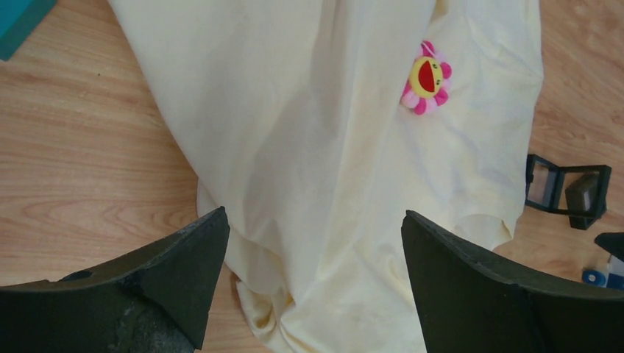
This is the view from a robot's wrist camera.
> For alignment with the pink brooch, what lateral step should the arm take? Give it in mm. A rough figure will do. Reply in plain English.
The side-to-side move that centers the gripper on the pink brooch is 107 millimetres to the right.
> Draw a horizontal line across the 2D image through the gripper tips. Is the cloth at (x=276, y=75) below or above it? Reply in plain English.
In the 2D image, the cloth at (x=276, y=75) is above the gripper tips.
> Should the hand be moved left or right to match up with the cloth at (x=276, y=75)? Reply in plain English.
In this image, the cloth sits on the gripper's left.
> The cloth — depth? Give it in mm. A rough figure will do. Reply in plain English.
Seen from the camera, the cloth lies at a depth of 254 millimetres.
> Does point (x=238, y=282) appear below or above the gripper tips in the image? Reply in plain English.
Point (x=238, y=282) appears below the gripper tips in the image.
